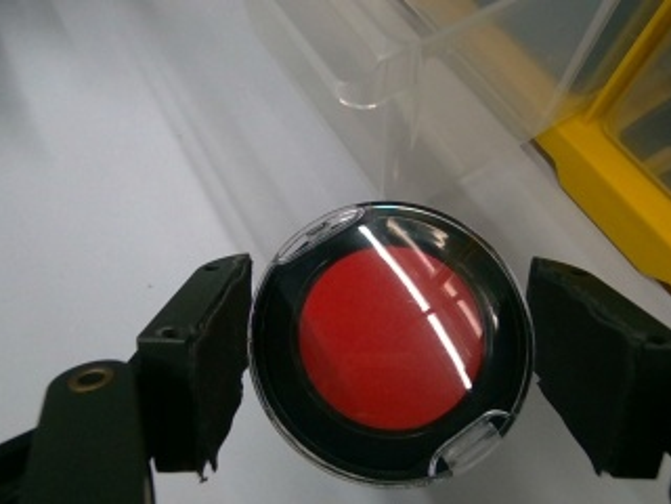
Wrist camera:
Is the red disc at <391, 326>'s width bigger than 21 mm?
yep
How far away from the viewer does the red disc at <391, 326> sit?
83 mm
